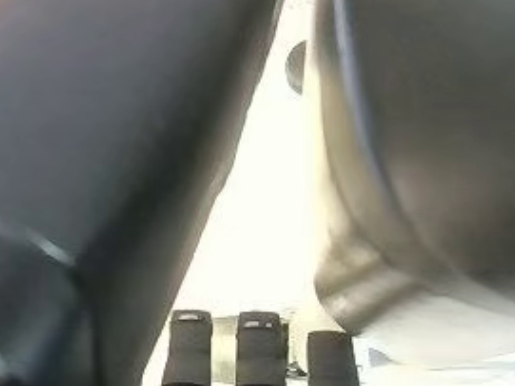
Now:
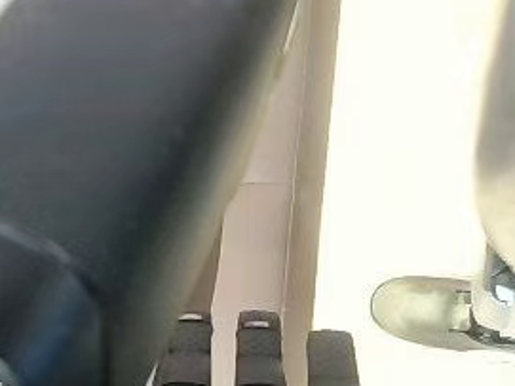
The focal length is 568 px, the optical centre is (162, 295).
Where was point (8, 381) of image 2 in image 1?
on the gripper
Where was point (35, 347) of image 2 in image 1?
on the gripper
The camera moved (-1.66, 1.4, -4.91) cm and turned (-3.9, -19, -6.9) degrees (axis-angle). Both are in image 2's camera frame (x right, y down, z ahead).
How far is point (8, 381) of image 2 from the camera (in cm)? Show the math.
Same point in image 1: it moves with the camera, so can't triangulate
Depth ≈ 4.6 cm
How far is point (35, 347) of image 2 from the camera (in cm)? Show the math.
Same point in image 1: it moves with the camera, so can't triangulate
Depth ≈ 4.7 cm
